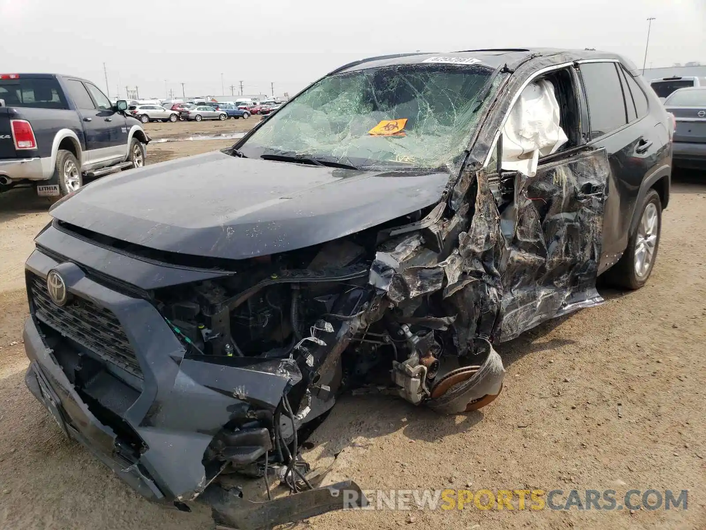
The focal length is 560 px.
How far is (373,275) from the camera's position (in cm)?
235

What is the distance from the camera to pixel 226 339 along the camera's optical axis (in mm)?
2279

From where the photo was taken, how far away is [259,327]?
7.76ft

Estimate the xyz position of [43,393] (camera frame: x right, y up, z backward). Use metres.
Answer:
(-1.43, -0.59, -2.60)

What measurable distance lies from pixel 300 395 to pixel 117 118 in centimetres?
967

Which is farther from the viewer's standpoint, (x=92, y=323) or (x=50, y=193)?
(x=50, y=193)

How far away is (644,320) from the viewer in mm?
4297

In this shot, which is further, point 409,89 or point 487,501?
point 409,89

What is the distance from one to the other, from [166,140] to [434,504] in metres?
21.0

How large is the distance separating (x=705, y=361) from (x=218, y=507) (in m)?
3.24

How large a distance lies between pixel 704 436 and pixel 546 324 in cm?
146

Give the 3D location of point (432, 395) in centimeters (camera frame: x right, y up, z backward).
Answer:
(41, -67, -289)

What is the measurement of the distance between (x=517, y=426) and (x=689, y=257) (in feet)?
12.5

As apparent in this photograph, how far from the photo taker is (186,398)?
6.71 feet

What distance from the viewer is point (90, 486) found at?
8.70ft

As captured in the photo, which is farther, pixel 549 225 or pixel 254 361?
pixel 549 225

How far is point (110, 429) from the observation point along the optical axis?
87.2 inches

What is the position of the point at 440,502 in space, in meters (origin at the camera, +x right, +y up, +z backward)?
(0.39, -1.07, -2.53)

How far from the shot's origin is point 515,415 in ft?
10.3

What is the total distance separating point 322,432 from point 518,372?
4.53 feet

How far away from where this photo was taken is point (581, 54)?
4.13 metres

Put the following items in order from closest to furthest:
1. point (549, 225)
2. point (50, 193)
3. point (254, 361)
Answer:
point (254, 361) < point (549, 225) < point (50, 193)

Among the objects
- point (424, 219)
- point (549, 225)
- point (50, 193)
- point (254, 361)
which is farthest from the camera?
point (50, 193)
